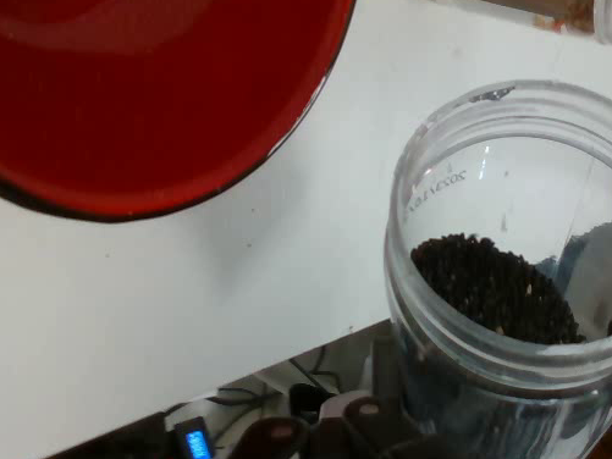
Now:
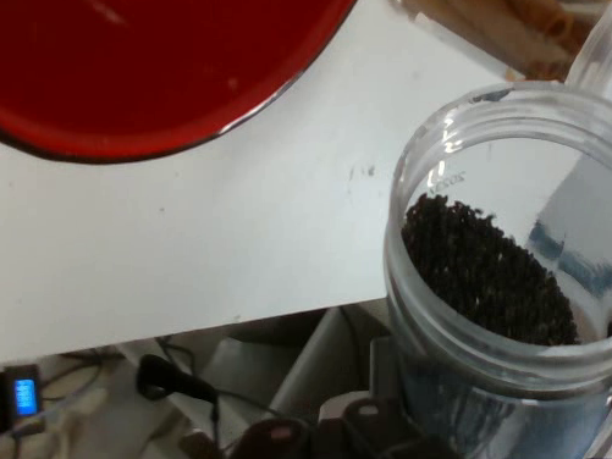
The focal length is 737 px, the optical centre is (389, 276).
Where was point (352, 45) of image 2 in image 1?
[382, 42]
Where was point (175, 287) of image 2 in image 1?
[282, 313]
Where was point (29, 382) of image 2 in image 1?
[198, 434]
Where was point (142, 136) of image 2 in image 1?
[191, 181]
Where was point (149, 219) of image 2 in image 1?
[239, 256]
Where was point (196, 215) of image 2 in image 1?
[281, 242]
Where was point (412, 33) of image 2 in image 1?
[440, 12]
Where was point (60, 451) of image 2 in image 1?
out of view
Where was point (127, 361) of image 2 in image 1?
[285, 396]
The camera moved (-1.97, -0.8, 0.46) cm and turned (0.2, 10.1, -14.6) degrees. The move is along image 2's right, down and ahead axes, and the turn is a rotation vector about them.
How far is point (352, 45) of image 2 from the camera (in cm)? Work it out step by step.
In image 1: (382, 42)
Lens distortion: small
Corrected for the turn = (382, 42) rotated by (-0.2, -10.1, 14.6) degrees = (312, 32)
Disparity in x = 312 - 352 = -40 px
Pixels from centre = 312 - 389 = -77 px
Depth = (focal length * move right - pixels from centre * move ahead) / disparity = (737 * (-1.97) - (-77) * 0.46) / (-40) = (-1451.89 - (-35.42)) / (-40) = -1416.47 / (-40) = 35.4 cm
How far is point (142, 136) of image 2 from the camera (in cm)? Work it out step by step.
In image 1: (191, 181)
Lens distortion: small
Corrected for the turn = (191, 181) rotated by (-0.2, -10.1, 14.6) degrees = (78, 111)
Disparity in x = 78 - 142 = -64 px
Pixels from centre = 78 - 389 = -311 px
Depth = (focal length * move right - pixels from centre * move ahead) / disparity = (737 * (-1.97) - (-311) * 0.46) / (-64) = (-1451.89 - (-143.06)) / (-64) = -1308.83 / (-64) = 20.5 cm
